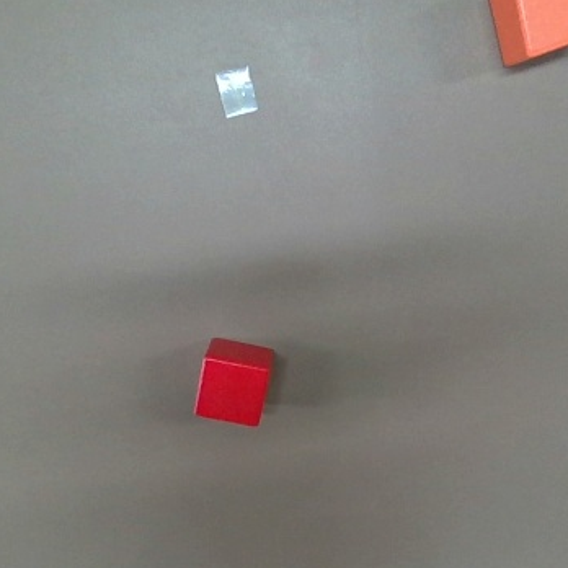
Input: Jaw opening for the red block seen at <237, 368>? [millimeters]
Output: 49 millimeters.
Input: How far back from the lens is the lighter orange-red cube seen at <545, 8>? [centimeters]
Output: 39 centimeters.
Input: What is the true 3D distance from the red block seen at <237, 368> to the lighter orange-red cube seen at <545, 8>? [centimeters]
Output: 31 centimeters.
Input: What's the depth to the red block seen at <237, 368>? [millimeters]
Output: 458 millimeters.
